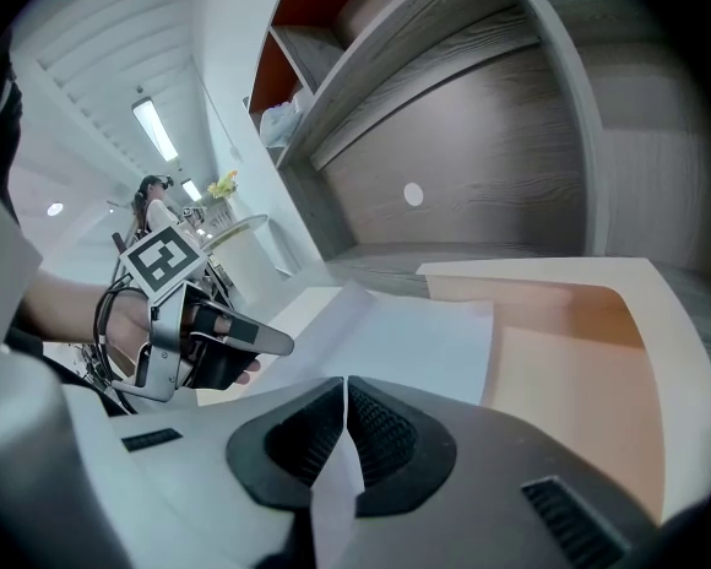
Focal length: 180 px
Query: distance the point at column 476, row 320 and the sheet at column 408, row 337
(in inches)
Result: 3 inches
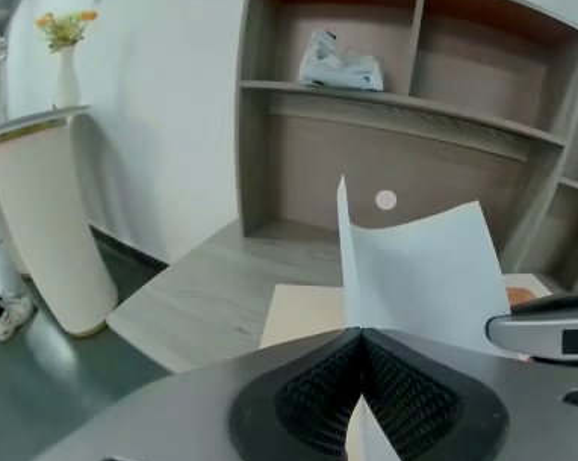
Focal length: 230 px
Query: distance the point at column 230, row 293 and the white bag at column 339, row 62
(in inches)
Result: 17 inches
